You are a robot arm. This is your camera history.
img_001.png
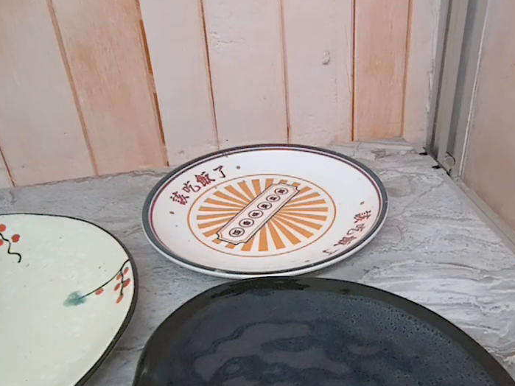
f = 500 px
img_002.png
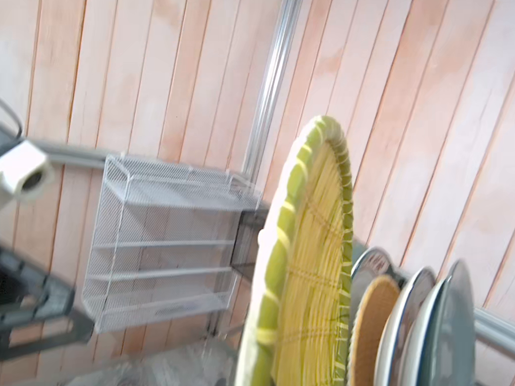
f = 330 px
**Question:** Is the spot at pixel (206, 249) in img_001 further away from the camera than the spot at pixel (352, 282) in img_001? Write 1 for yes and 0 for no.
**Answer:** 1

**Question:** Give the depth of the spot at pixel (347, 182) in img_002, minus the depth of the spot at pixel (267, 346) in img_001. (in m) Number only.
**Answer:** -0.092

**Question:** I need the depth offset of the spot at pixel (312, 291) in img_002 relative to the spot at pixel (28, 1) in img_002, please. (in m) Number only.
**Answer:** -0.373

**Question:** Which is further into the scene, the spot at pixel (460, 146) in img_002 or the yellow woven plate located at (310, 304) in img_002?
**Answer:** spot at pixel (460, 146) in img_002

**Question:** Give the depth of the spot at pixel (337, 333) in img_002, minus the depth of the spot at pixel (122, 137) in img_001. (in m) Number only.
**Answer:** -0.296

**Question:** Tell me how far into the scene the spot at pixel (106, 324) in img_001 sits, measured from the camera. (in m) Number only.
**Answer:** 0.287

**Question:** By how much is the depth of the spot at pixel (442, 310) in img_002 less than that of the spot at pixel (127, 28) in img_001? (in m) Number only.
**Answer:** 0.174

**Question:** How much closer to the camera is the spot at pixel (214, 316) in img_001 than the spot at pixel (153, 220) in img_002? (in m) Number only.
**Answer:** 0.478

